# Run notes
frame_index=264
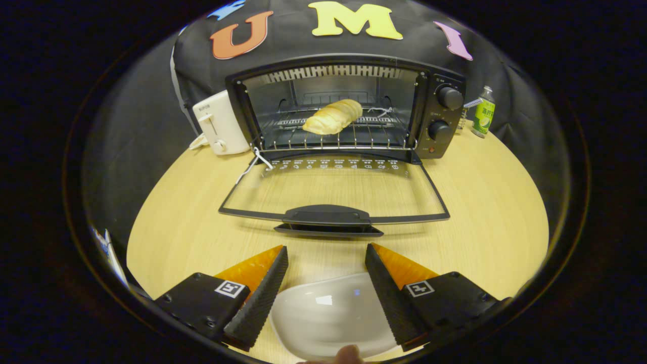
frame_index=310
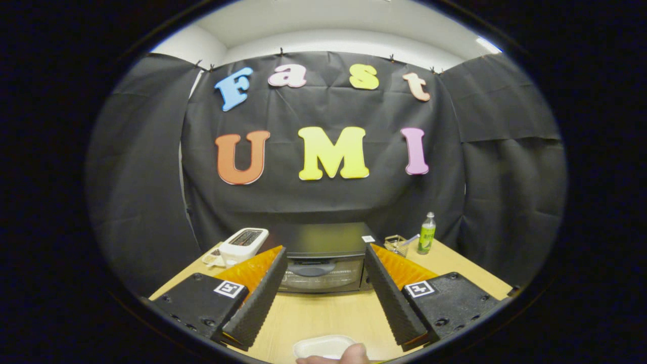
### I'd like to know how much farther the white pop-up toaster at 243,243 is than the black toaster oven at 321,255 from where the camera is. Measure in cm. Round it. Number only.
9

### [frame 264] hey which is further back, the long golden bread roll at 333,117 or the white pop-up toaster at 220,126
white pop-up toaster

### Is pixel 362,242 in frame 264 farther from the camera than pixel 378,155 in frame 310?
nope

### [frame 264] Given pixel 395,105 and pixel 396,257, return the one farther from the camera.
pixel 395,105

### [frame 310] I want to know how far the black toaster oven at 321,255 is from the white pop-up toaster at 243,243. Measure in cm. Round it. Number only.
26

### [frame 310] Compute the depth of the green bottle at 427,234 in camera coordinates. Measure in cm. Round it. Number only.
54

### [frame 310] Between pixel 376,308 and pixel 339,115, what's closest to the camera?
pixel 376,308

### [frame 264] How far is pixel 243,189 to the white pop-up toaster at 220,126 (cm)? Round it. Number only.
16

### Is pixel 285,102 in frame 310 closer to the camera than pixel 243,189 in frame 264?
nope

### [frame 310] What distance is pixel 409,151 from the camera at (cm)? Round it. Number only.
81

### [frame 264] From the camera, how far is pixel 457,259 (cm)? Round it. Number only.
14

